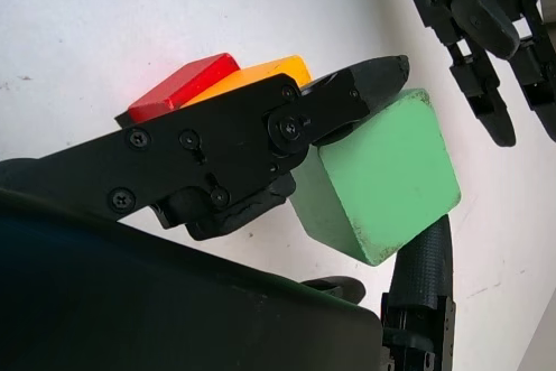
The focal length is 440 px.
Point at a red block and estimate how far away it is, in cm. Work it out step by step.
Position in the image: (202, 74)
Edge pixels: (131, 119), (229, 55)
Apparent span = √((229 - 131)² + (119 - 55)²) = 117 px
Physical span ≈ 6.6 cm
Depth = focal length × physical span / apparent span = 440 × 6.6 / 117 = 24.8 cm
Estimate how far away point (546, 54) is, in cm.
33.2
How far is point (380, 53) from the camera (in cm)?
41.0
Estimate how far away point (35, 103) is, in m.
0.214
